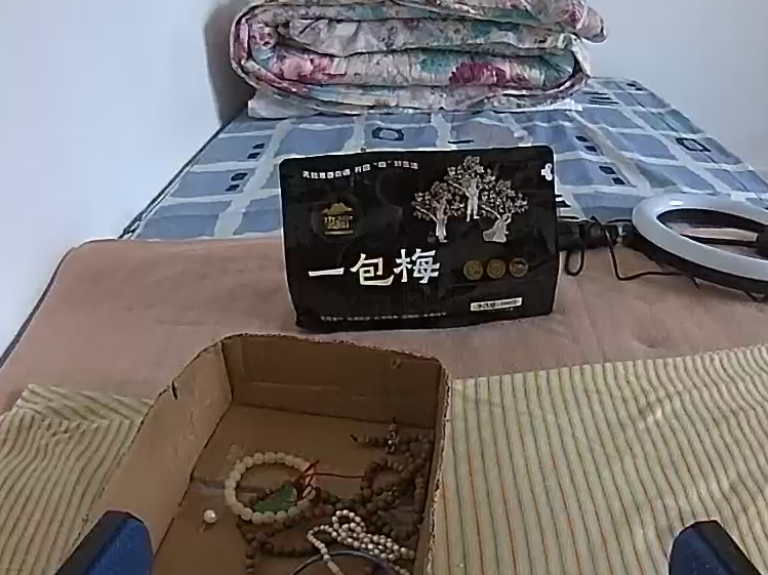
### Tell me if the black snack bag is wider than 31 centimetres. (yes/no)
no

### In this picture, how far from the camera is the floral quilt? I need it in cm. Digits only.
114.0

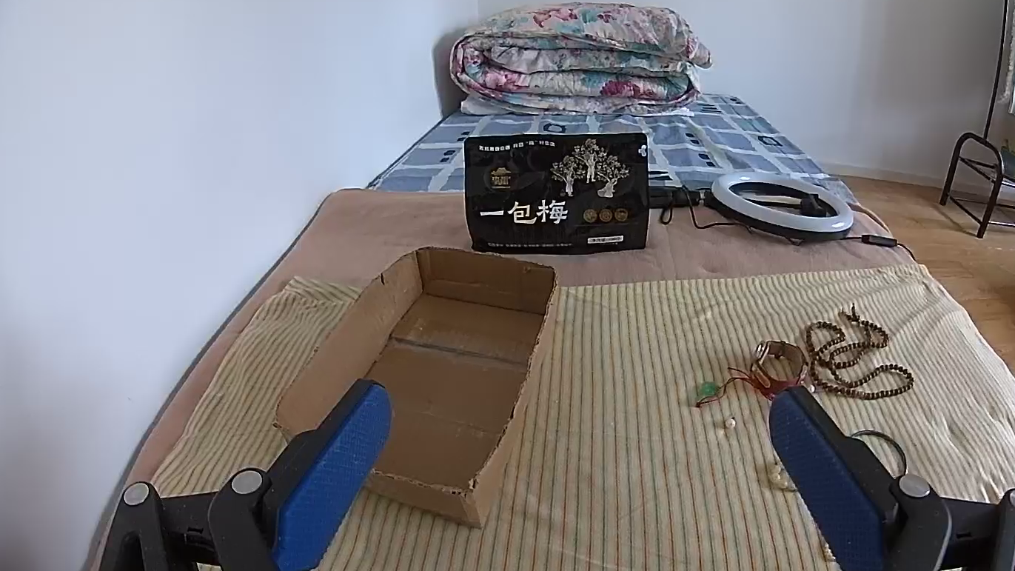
### In this picture, how far from the camera is the cardboard box near <453, 328>? I need it in cm. Digits only.
45.2

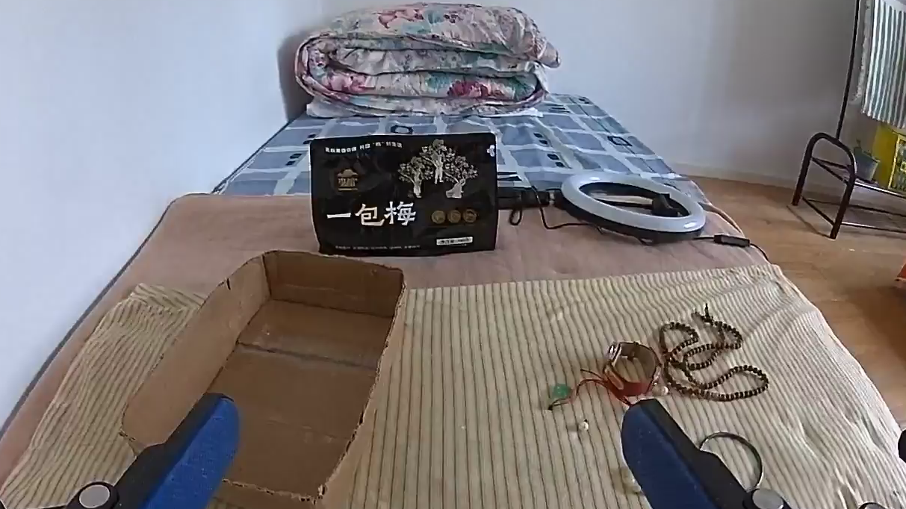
### In this picture, how far from the camera is the cardboard box near <298, 338>? I need it in cm. Digits only.
44.4

